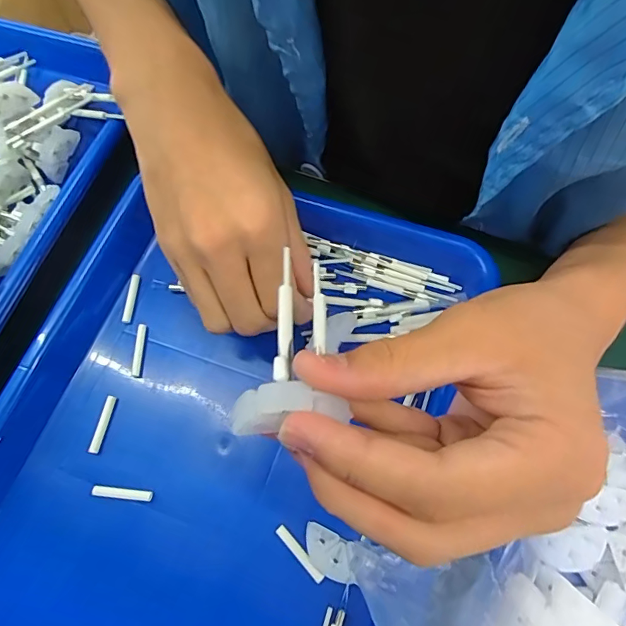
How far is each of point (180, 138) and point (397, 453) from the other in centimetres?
18.4

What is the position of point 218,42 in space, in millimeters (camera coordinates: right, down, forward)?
(-50, -144, 242)

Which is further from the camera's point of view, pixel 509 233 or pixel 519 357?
pixel 509 233

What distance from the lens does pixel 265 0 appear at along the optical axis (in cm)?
20.1

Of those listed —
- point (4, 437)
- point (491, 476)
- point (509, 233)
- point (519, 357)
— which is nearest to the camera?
point (491, 476)

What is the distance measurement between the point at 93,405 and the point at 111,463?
0.122 feet

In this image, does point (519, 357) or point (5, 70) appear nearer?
point (519, 357)

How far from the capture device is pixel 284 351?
0.15 metres

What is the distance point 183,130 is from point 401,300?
159 millimetres

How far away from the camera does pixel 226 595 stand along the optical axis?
9.27 inches

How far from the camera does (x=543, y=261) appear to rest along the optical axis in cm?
32.1

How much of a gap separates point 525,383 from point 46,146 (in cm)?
33.6

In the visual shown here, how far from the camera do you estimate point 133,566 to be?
9.44 inches

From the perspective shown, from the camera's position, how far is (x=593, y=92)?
15.5 centimetres

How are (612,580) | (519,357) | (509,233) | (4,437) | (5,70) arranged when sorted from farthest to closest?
(5,70), (509,233), (4,437), (612,580), (519,357)

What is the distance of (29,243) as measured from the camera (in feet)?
0.94

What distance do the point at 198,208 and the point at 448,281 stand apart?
16.4 cm

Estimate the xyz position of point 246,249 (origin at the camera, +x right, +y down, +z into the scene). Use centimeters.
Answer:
(-3.3, -3.1, 22.3)

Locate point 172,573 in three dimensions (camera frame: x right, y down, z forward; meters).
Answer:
(-0.074, 0.138, 0.240)

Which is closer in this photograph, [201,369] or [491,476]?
[491,476]

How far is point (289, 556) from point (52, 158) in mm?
304

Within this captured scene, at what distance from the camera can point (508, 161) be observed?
206 millimetres

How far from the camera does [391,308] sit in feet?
0.94
